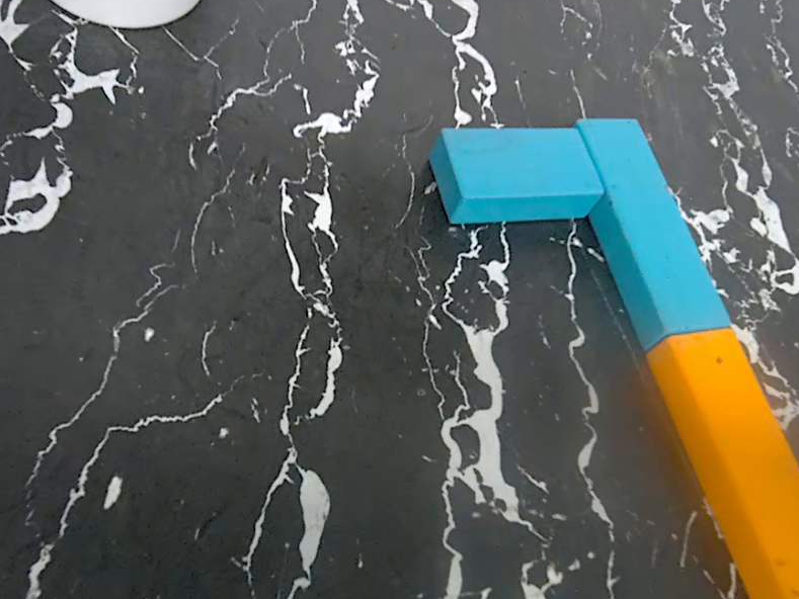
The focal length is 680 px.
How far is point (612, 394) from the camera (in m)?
0.234
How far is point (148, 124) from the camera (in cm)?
23.3
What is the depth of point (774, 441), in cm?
22.1
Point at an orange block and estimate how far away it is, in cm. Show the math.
Location: (774, 526)
Endpoints: (702, 487), (790, 448)
Span in pixels = √((790 - 702)² + (487 - 448)²) = 96 px
Actual span ≈ 3.1 cm
Depth = focal length × actual span / span in pixels = 680 × 3.1 / 96 = 22.0 cm
